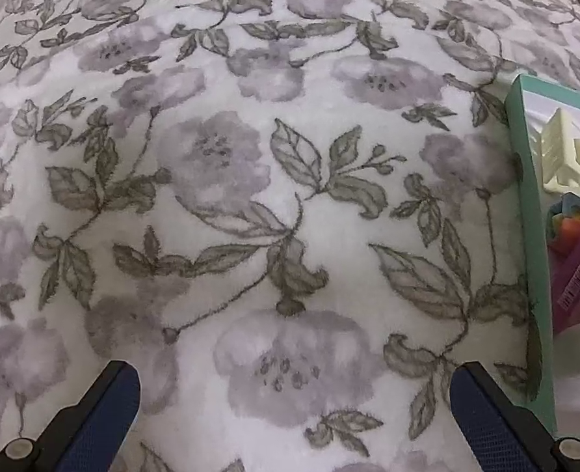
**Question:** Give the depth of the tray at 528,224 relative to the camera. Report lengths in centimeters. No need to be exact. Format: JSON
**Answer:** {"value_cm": 20}

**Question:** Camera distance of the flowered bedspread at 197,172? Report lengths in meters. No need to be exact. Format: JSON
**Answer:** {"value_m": 0.23}

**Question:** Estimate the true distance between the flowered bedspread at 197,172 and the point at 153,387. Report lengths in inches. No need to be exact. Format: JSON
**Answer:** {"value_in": 5}

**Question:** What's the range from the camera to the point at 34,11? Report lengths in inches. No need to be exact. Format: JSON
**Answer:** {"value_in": 13}

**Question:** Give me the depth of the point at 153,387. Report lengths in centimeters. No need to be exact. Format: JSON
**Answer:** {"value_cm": 18}

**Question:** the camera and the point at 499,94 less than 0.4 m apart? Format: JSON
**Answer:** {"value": true}

